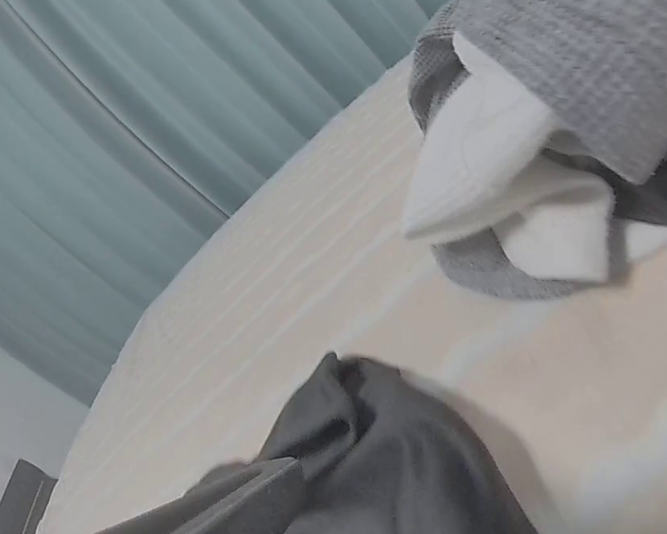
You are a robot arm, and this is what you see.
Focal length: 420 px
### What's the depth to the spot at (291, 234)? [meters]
0.53 meters

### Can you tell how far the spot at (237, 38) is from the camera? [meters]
1.27 meters

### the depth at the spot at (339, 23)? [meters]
1.22 meters

